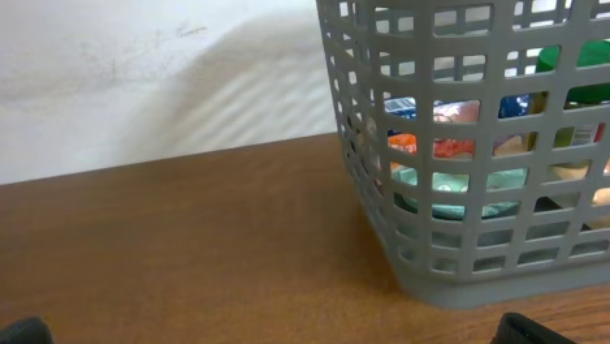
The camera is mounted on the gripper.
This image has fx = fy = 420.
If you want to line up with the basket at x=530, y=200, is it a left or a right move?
right
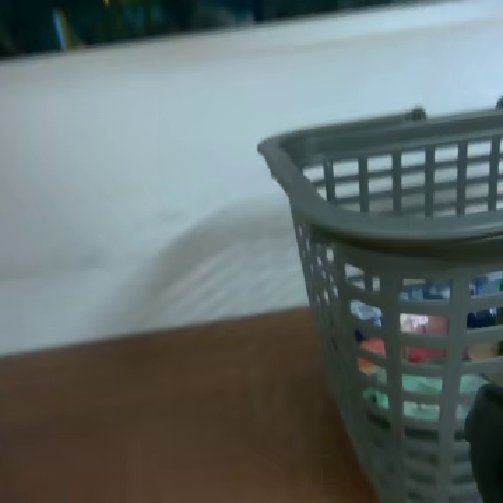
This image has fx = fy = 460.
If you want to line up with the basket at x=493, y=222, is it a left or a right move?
right
